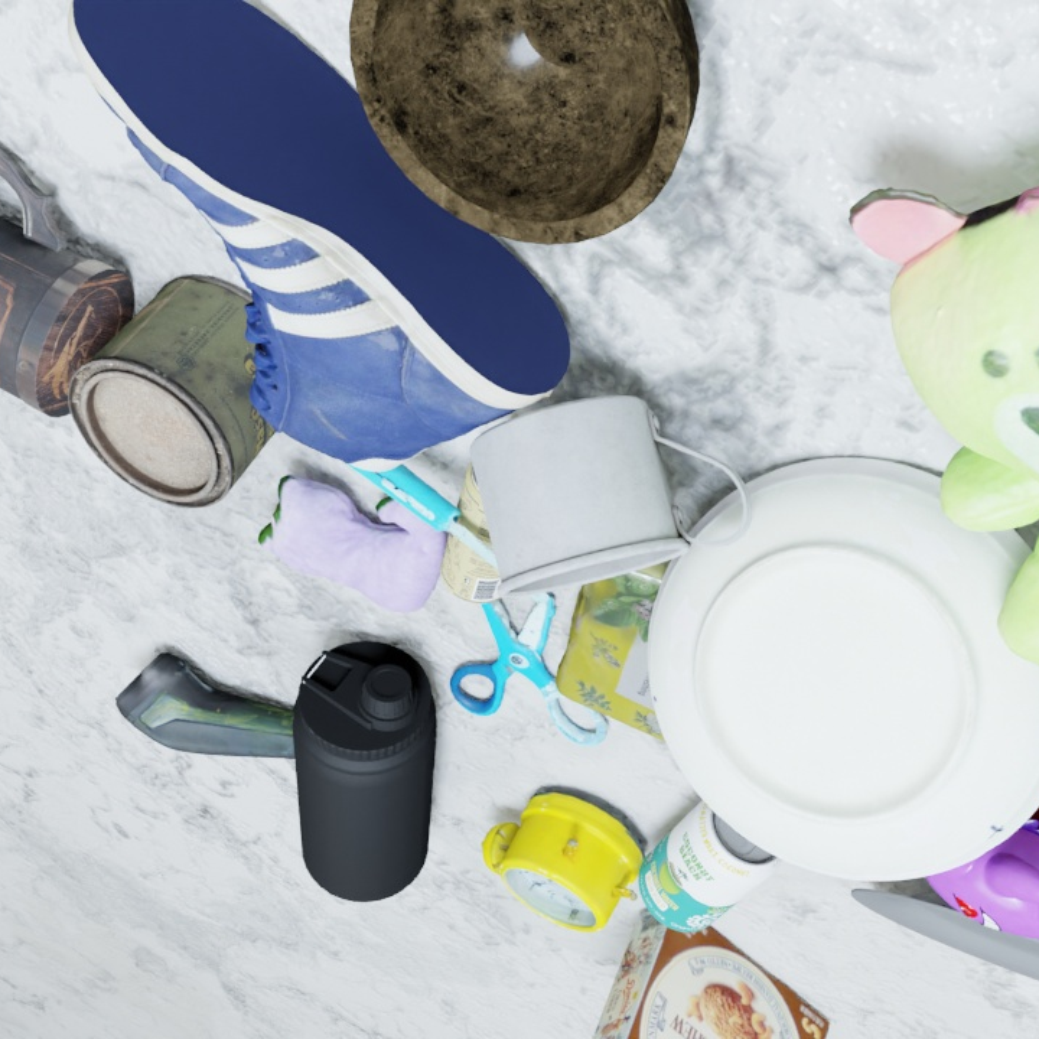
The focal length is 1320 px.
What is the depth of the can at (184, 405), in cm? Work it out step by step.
Edges: (90, 447), (248, 294)
Actual size ≈ 10.8 cm
Size in the image = √((248 − 90)² + (447 − 294)²) = 220 px
Distance from the camera = focal length × actual size / size in the image = 1320 × 10.8 / 220 = 64.8 cm
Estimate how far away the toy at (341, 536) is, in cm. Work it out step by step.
Edges: (276, 508), (439, 575)
Actual size ≈ 9.4 cm
Size in the image = √((439 − 276)² + (575 − 508)²) = 176 px
Distance from the camera = focal length × actual size / size in the image = 1320 × 9.4 / 176 = 70.5 cm
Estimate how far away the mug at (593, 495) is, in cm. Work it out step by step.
Edges: (489, 543), (744, 484)
Actual size ≈ 11.1 cm
Size in the image = √((744 − 489)² + (543 − 484)²) = 262 px
Distance from the camera = focal length × actual size / size in the image = 1320 × 11.1 / 262 = 55.9 cm
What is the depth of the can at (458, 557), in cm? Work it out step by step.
Edges: (465, 470), (494, 602)
Actual size ≈ 6.7 cm
Size in the image = √((494 − 465)² + (602 − 470)²) = 135 px
Distance from the camera = focal length × actual size / size in the image = 1320 × 6.7 / 135 = 65.5 cm
